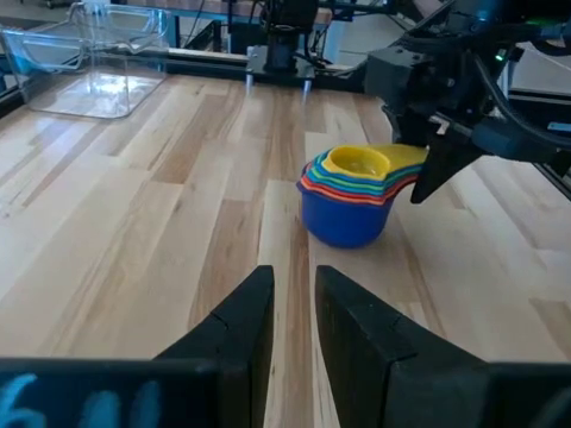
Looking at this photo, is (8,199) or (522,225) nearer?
(8,199)

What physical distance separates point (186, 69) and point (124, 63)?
226 millimetres

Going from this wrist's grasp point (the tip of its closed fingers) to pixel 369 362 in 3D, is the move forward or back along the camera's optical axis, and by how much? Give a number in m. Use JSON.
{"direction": "back", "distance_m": 0.042}

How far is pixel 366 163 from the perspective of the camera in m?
0.350

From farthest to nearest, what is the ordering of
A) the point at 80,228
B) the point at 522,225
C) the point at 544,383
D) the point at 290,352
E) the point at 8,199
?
the point at 522,225 > the point at 8,199 > the point at 80,228 > the point at 290,352 > the point at 544,383

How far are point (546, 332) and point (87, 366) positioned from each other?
1.151 feet

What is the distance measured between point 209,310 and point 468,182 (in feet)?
1.198

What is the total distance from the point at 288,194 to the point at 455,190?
0.665ft

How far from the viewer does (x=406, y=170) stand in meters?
0.334

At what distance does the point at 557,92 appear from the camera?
2.569 feet

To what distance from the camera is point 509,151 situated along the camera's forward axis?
0.271m

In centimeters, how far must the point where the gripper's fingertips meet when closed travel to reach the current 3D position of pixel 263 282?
2.1

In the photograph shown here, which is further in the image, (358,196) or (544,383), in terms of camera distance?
(358,196)

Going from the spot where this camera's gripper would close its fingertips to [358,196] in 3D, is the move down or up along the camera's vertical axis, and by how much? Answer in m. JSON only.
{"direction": "up", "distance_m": 0.034}

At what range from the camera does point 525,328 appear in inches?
11.84

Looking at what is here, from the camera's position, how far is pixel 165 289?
290 millimetres

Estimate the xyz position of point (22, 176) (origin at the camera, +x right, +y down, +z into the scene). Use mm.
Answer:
(-278, -40, 389)

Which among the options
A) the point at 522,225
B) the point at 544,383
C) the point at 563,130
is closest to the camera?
the point at 544,383

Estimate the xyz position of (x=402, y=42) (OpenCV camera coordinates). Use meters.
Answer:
(0.094, -0.139, 0.318)

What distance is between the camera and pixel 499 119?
0.286m

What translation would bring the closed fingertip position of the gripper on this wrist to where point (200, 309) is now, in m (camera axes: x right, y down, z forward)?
(-0.067, 0.050, 0.169)

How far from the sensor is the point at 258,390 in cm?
6.5

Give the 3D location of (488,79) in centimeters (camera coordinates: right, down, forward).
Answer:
(14.9, -9.9, 29.1)

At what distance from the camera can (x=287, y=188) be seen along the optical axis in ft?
1.403

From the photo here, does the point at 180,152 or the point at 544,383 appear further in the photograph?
the point at 180,152

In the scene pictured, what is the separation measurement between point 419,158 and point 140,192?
0.273m

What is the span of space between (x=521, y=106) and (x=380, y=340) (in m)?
0.829
